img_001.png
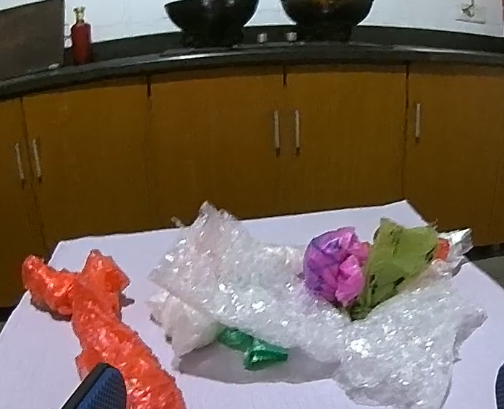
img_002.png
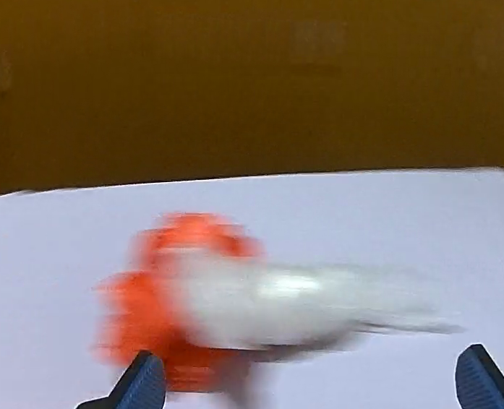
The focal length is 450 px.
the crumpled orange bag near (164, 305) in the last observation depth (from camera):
19.7 centimetres
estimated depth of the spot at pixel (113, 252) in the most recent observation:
33.4 centimetres
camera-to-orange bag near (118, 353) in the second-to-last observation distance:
30.8 centimetres
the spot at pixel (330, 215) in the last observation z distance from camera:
37.0 centimetres
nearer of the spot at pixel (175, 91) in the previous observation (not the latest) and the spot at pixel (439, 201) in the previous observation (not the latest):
the spot at pixel (175, 91) in the previous observation (not the latest)
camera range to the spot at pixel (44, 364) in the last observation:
23.6 centimetres
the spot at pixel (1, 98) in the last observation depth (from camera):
92.0 centimetres
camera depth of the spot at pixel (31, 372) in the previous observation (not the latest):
37.0 centimetres
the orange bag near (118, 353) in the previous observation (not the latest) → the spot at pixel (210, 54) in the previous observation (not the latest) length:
98.9 centimetres
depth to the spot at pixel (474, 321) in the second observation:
25.3 centimetres
